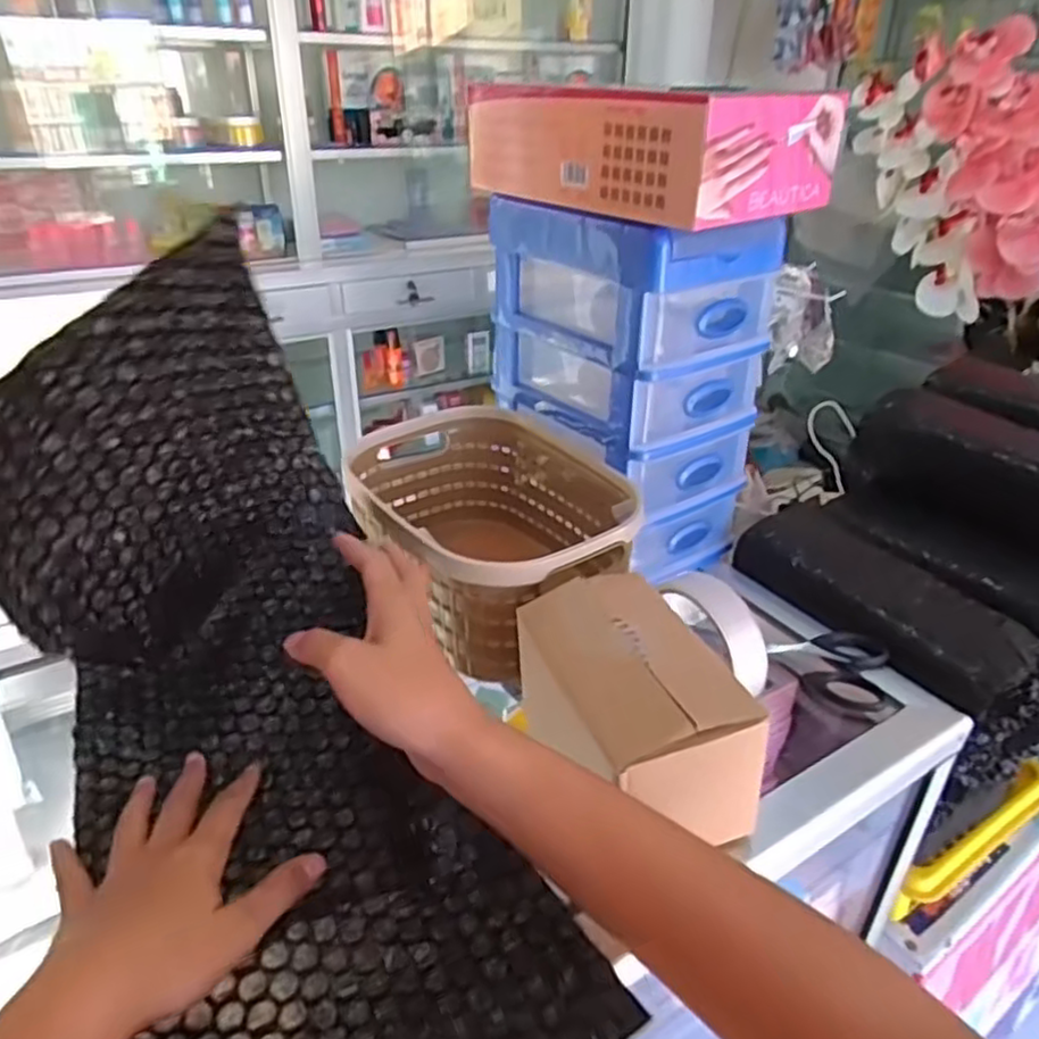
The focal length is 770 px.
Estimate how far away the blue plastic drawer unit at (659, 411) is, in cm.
60.9
